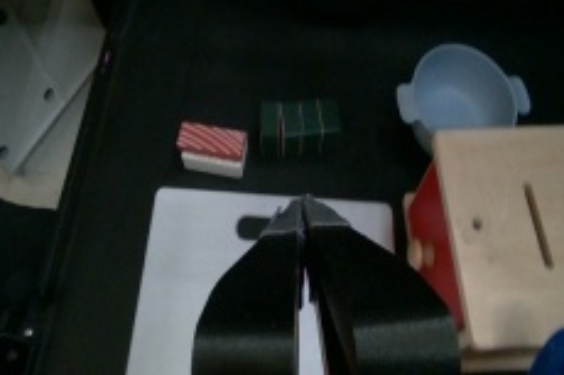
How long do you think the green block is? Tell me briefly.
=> It measures roughly 0.093 m.
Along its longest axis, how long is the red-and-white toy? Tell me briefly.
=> Around 0.078 m, longest side.
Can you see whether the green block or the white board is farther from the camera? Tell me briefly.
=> That would be the green block.
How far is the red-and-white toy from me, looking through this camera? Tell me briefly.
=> Its depth is about 0.435 m.
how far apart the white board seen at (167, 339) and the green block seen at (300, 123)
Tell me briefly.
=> It's about 0.224 m.
